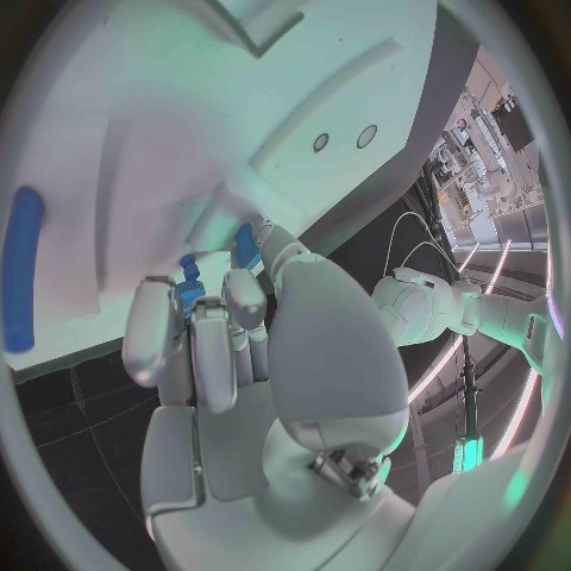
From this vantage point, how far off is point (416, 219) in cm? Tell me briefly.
Roughly 49.3 centimeters.
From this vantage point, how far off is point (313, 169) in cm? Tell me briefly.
Roughly 11.0 centimeters.
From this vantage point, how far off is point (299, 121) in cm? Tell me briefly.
Roughly 7.1 centimeters.
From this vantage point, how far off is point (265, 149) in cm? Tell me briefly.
Roughly 8.0 centimeters.
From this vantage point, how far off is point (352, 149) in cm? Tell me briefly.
Roughly 10.8 centimeters.
